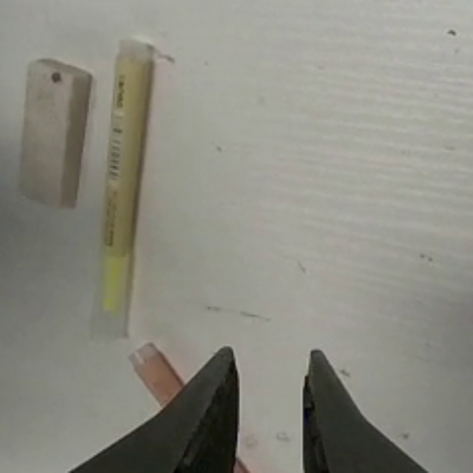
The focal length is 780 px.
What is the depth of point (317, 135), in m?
0.262
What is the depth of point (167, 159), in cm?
28.7
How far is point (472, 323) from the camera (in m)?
0.263
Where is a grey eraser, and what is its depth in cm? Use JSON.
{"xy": [54, 131], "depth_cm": 29.0}
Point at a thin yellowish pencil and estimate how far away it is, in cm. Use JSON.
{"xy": [125, 198], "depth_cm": 29.0}
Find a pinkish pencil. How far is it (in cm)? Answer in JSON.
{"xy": [157, 373], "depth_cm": 31.6}
